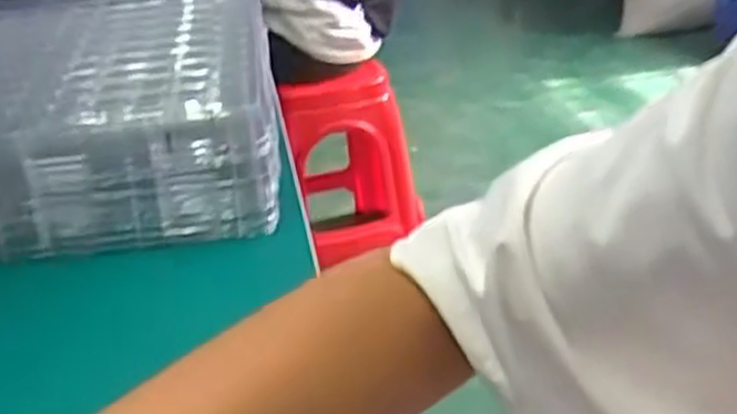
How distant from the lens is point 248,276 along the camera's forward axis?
81.9 centimetres

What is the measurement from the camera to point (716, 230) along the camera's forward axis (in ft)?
0.83

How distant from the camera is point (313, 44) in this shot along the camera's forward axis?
1739 millimetres

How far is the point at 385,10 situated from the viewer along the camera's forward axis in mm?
1903

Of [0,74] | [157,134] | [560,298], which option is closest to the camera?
[560,298]

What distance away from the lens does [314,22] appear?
5.663 feet

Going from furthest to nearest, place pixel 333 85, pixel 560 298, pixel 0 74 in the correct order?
pixel 333 85
pixel 0 74
pixel 560 298

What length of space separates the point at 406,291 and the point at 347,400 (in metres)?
0.04

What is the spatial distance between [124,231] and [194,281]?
135mm

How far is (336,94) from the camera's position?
5.887 feet

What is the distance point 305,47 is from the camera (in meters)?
1.73

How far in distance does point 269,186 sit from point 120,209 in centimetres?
11.1

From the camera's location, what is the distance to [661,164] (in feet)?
0.86

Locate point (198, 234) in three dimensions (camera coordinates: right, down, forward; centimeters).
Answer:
(-12.9, 2.0, 64.7)

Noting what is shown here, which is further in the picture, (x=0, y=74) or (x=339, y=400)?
(x=0, y=74)

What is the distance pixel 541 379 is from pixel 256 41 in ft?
2.16

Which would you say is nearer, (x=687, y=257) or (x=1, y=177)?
(x=687, y=257)

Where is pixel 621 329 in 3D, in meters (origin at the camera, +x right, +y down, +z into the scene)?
(0.085, 0.041, 0.293)

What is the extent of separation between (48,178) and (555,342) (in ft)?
1.41

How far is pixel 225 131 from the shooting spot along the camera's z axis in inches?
24.13

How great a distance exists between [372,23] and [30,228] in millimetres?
1356

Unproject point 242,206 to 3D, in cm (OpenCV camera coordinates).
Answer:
(-9.6, -0.1, 64.5)

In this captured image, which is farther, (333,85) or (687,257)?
(333,85)
